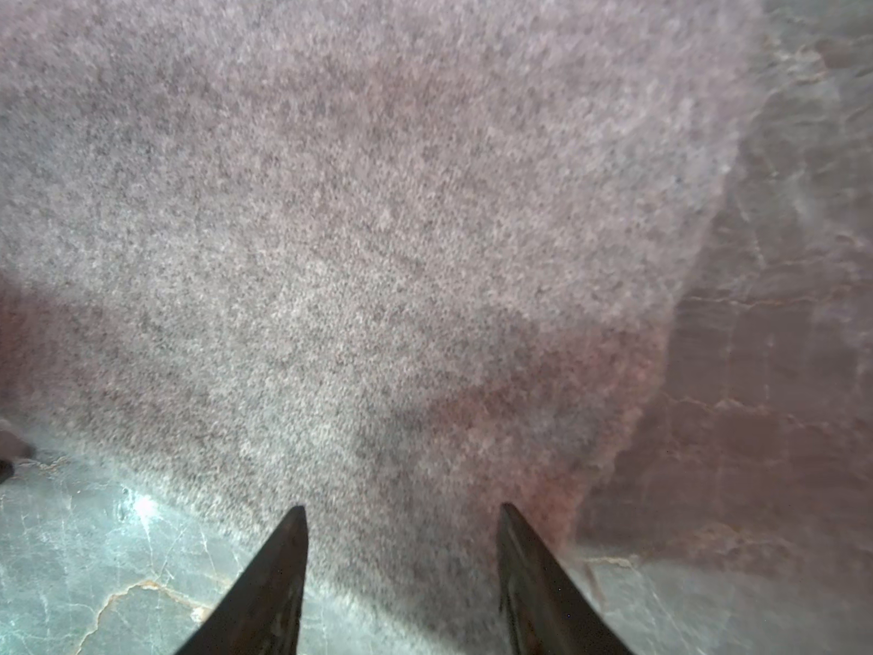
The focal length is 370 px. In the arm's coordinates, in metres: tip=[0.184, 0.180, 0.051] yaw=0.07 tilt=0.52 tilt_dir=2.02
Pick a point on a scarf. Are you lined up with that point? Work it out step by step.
Scarf: at (361, 255)
Going straight down, the gripper lands at: (414, 494)
Error right in the image ≈ -0.016 m
Error up in the image ≈ 0.070 m
Image right, in the arm's axes = (cos(yaw), sin(yaw)) = (cos(0.07), sin(0.07)) = (0.998, 0.070)
Image up, in the arm's axes = (-sin(yaw), cos(yaw)) = (-0.070, 0.998)
Move = error right × image right + error up × image up = -0.016 × (0.998, 0.070) + 0.070 × (-0.070, 0.998) = (-0.021, 0.069) m
Target = tip + move = (0.184, 0.180) + (-0.021, 0.069) = (0.163, 0.249) m
Distance to move = √((-0.021)² + 0.069²) = 0.072 m
Lined up (within 0.02 m)? 0.072 ≥ 0.02, so no
